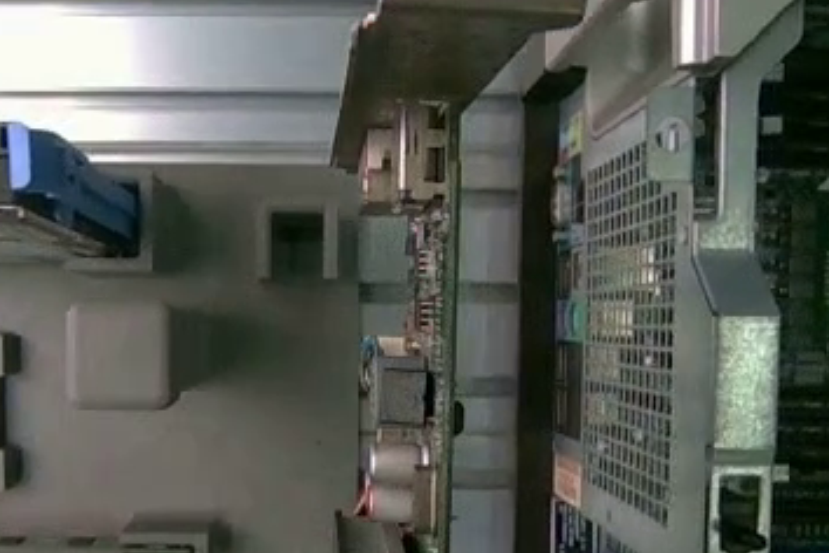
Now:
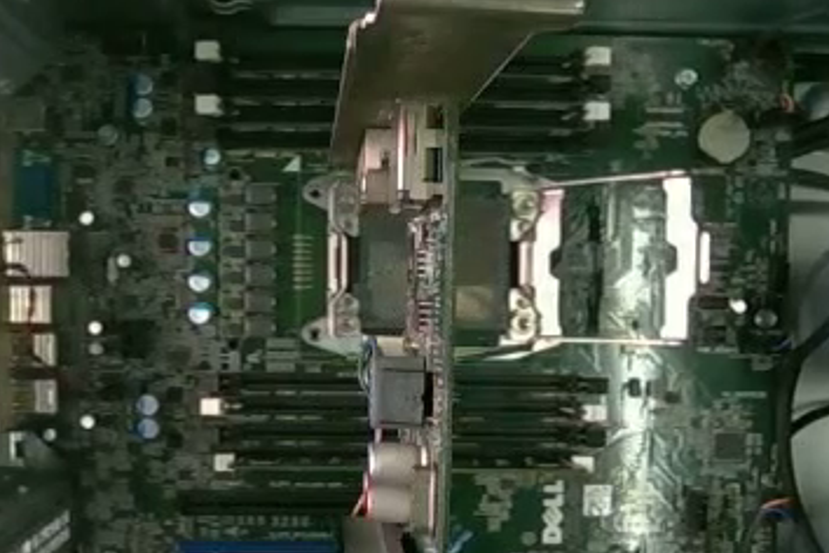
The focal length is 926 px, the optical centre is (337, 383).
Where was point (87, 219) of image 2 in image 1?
hidden
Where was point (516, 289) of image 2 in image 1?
out of view
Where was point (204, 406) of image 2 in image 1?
hidden
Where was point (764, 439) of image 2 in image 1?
out of view
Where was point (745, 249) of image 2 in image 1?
out of view
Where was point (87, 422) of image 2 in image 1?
hidden
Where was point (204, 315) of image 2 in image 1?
hidden
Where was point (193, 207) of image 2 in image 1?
hidden
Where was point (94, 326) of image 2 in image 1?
hidden
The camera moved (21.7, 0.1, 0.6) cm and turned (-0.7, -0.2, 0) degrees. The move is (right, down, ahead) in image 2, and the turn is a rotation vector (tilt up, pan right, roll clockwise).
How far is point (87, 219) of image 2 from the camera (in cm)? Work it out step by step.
Match in image 1: hidden, so can't triangulate
Depth by eye ≈ 35.3 cm
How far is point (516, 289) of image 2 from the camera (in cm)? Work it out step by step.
Match in image 1: out of view, so can't triangulate
Depth by eye ≈ 36.6 cm
